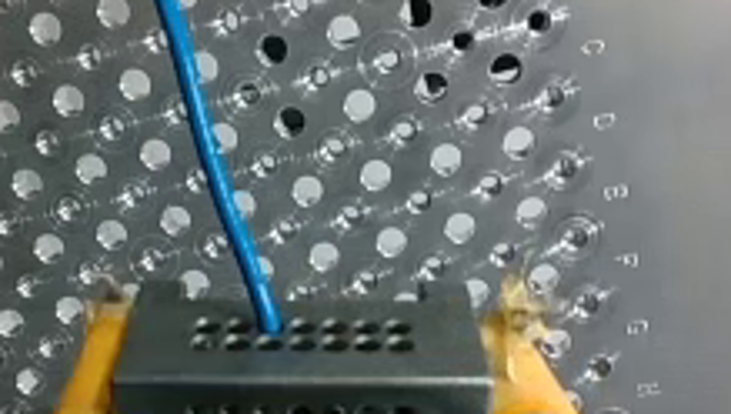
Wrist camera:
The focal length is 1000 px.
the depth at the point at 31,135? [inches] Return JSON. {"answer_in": 11.6}
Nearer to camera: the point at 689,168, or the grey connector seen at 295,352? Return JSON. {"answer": "grey connector seen at 295,352"}
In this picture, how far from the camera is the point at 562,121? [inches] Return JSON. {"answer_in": 11.8}
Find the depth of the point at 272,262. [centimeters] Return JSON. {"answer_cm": 31.1}
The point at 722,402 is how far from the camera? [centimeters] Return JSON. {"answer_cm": 31.8}
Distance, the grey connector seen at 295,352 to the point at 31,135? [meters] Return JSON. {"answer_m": 0.207}
